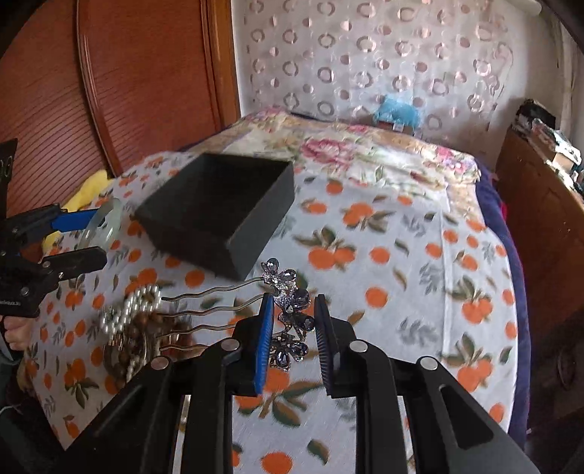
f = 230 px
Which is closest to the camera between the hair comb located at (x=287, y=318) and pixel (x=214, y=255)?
The hair comb located at (x=287, y=318).

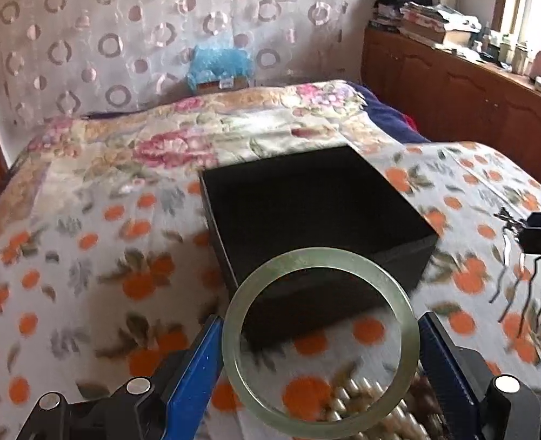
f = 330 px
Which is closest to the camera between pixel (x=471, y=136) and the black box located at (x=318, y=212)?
The black box located at (x=318, y=212).

